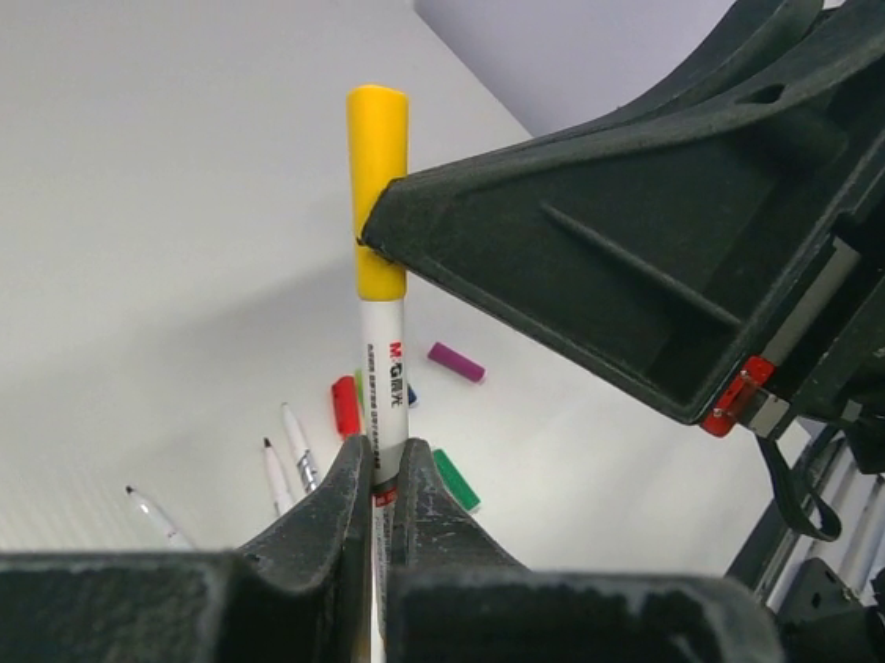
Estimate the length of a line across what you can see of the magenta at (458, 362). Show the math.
Real size ~ 4.2 cm
Edge pixels: (431, 348), (483, 376)
Size in pixels = sqrt((483 - 431)**2 + (376 - 348)**2) = 59 px
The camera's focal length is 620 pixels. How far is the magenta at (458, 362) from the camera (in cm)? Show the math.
Distance = focal length * real size / size in pixels = 620 * 4.2 / 59 = 44.1 cm
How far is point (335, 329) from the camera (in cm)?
40.7
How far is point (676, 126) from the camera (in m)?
0.119
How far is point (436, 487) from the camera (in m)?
0.112
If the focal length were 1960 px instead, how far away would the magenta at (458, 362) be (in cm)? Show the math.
Distance = focal length * real size / size in pixels = 1960 * 4.2 / 59 = 139.5 cm
